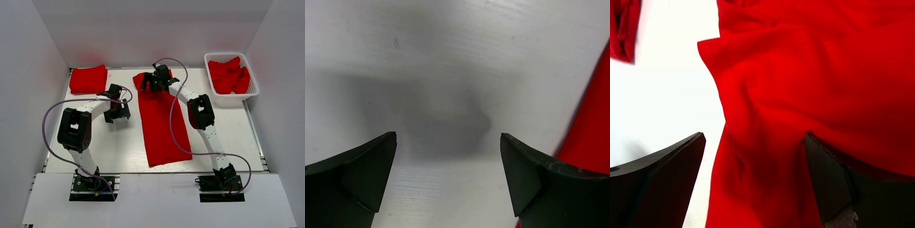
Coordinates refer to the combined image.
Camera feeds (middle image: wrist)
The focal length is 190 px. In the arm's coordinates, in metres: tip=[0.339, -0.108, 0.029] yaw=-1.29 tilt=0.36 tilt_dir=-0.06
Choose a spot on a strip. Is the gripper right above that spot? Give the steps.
Strip: pixel (593, 123)
Spot straight below the gripper: (445, 122)
Gap right in the picture ~ 0.139 m
Gap up in the picture ~ -0.006 m
Picture right, in the arm's axes = (cos(yaw), sin(yaw)) = (cos(-1.29), sin(-1.29)) = (0.277, -0.961)
Picture up, in the arm's axes = (-sin(yaw), cos(yaw)) = (0.961, 0.277)
Move = gap right * picture right + gap up * picture up = 0.139 * (0.277, -0.961) + (-0.006) * (0.961, 0.277) = (0.033, -0.135) m
Goal = tip + move = (0.339, -0.108) + (0.033, -0.135) = (0.372, -0.243) m
Length of the move = sqrt(0.033**2 + (-0.135)**2) = 0.139 m
Lined up (within 0.02 m)? 0.139 >= 0.02, so no
